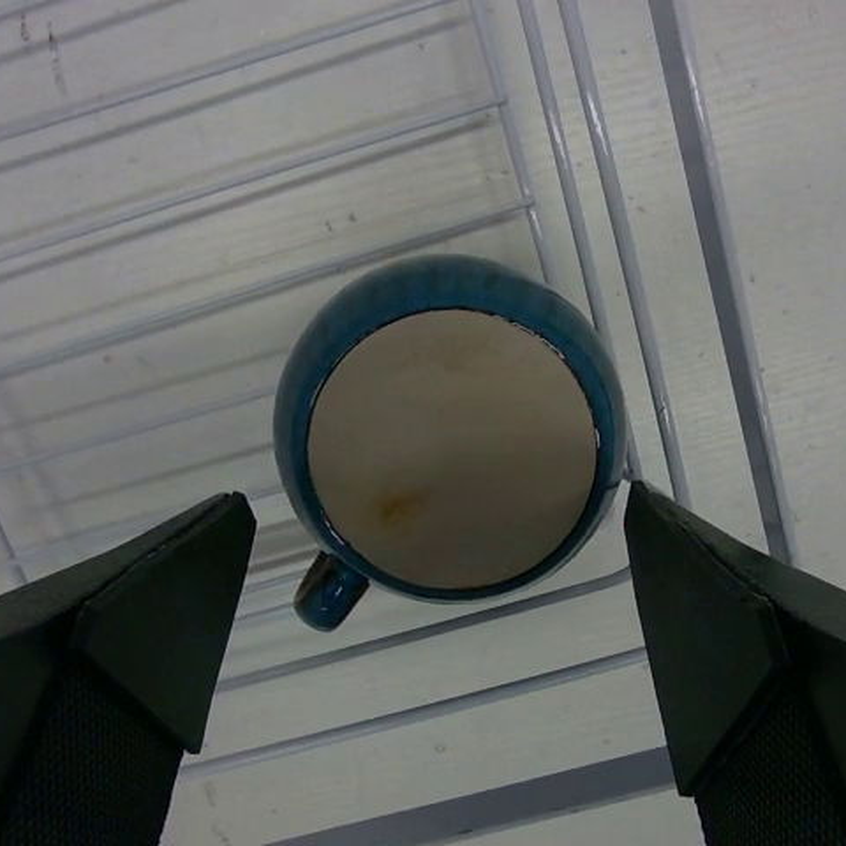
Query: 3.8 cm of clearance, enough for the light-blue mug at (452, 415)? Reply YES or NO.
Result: NO.
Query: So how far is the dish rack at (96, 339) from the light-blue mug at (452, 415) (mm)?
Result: 148
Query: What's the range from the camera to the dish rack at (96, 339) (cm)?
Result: 22.7
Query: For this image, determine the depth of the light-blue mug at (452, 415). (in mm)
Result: 147
